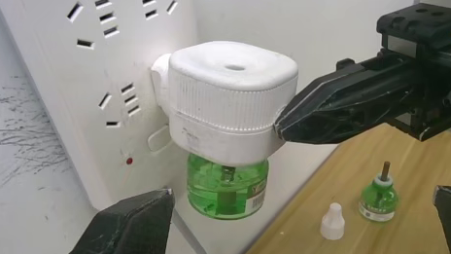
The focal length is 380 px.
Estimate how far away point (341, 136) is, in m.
0.168
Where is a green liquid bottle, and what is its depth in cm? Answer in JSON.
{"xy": [224, 186], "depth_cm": 18.9}
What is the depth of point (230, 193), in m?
0.191
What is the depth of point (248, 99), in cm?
15.6
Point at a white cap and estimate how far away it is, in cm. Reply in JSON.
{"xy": [331, 223], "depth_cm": 41.3}
